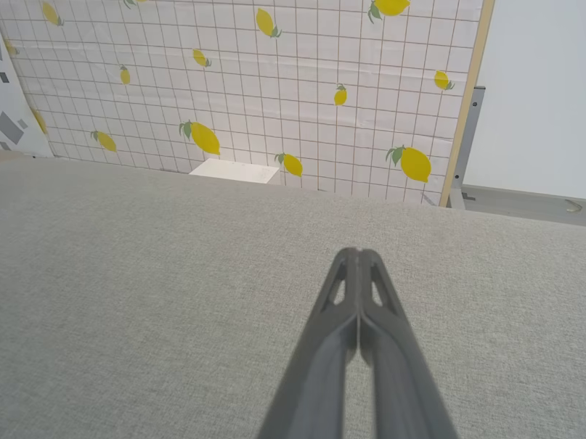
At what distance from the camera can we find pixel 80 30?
3.295 ft

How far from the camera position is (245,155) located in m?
1.05

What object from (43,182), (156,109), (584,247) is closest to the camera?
(584,247)

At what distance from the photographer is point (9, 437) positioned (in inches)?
8.94

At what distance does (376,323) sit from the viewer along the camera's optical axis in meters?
0.08

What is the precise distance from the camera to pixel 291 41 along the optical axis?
847 mm

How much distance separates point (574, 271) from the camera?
314 millimetres

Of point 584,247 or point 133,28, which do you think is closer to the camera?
point 584,247

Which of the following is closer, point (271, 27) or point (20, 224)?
point (20, 224)

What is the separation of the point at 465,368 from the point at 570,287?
15.5cm

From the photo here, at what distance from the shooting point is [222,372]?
0.814ft

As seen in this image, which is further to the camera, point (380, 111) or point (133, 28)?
point (133, 28)

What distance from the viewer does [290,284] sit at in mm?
313

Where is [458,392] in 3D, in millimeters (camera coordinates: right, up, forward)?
(109, -115, 220)

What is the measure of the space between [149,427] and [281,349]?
9.1cm

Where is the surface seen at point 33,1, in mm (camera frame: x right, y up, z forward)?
(-668, 565, 999)

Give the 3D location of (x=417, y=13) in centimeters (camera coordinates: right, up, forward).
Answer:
(26.2, 43.8, 73.0)

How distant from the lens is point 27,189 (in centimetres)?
49.7

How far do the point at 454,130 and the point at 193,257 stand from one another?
2.361 ft

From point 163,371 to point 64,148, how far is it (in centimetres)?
124.4

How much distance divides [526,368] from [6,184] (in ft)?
2.06

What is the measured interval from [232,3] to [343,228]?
70.9 centimetres

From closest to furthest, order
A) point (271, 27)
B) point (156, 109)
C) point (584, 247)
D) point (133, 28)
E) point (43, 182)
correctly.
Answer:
point (584, 247), point (43, 182), point (271, 27), point (133, 28), point (156, 109)
